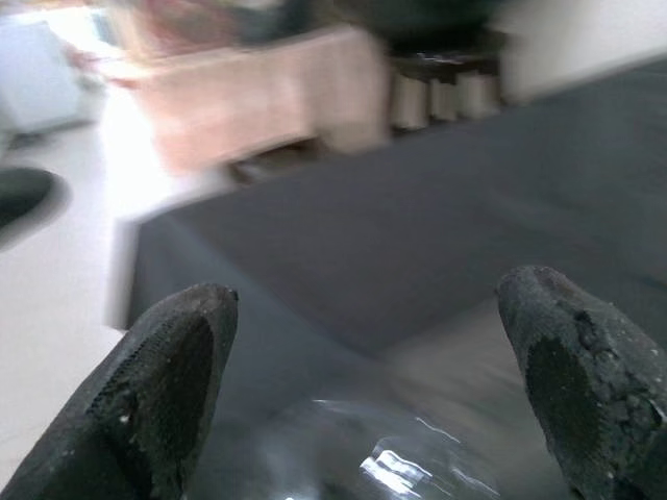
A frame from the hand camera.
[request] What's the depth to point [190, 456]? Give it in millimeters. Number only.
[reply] 75
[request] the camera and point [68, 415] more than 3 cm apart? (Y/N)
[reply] Y
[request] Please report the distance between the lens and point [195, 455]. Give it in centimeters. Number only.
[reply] 7.8
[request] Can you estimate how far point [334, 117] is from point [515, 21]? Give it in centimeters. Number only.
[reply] 42.5
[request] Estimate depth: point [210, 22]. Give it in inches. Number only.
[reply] 33.8
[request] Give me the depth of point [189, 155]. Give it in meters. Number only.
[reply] 0.937
